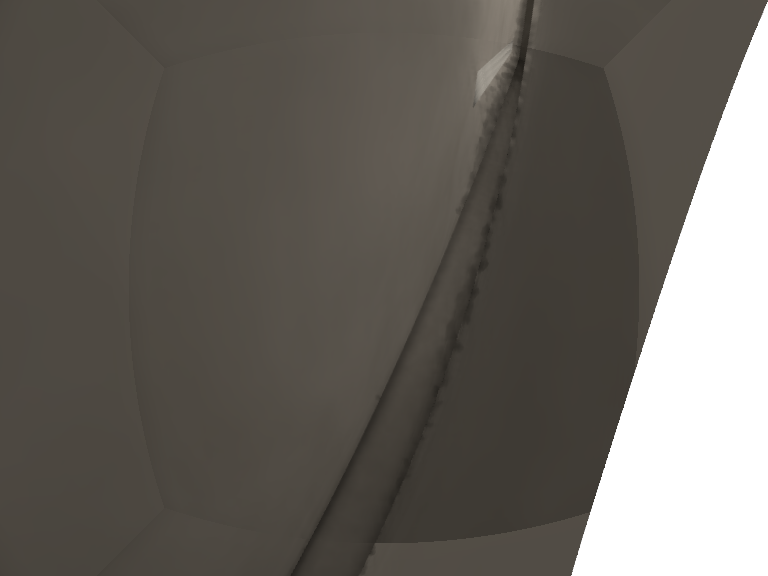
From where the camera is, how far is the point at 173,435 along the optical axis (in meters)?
0.166

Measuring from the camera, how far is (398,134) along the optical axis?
0.390 meters

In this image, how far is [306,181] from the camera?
23.8 centimetres

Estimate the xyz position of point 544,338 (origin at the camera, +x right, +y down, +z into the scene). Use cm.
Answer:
(1.9, 0.6, 3.5)

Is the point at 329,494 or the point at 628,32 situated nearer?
the point at 628,32

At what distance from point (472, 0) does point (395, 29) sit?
0.494 m

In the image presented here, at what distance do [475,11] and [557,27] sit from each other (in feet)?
2.564

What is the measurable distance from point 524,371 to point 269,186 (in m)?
0.201

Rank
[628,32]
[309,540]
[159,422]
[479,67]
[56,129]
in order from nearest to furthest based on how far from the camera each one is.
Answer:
[628,32], [56,129], [159,422], [309,540], [479,67]

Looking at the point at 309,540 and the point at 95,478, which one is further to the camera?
the point at 309,540

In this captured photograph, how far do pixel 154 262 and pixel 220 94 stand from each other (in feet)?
0.299

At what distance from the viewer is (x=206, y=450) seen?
0.203 meters

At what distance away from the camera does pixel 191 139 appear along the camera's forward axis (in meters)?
0.127

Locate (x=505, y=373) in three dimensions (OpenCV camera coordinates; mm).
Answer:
(21, 15, 52)

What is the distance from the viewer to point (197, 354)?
178 millimetres

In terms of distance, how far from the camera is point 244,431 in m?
0.253

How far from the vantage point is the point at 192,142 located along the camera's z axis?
12.9cm

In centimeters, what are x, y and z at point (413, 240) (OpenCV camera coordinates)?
(6.1, -9.9, 66.8)

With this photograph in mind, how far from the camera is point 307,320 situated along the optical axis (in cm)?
31.7

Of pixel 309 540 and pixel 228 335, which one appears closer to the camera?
pixel 228 335

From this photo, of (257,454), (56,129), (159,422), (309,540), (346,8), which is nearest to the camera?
(56,129)

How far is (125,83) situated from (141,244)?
7.3 centimetres

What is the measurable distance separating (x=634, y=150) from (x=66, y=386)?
18.5 centimetres
